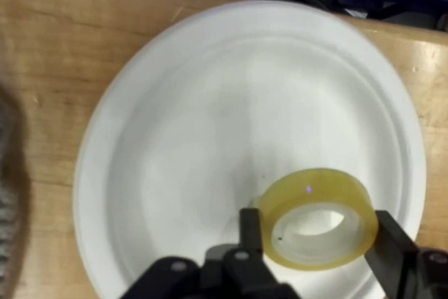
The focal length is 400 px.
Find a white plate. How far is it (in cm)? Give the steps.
Pixel: (220, 103)
Edges: (75, 177), (410, 100)
Apparent size = sqrt((410 - 75)**2 + (177 - 100)**2) = 344 px
True size ~ 14.2 cm
Distance from the camera = focal length * true size / apparent size = 400 * 14.2 / 344 = 16.5 cm
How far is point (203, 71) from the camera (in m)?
0.154
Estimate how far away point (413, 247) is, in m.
0.134
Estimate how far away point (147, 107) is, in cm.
14.6
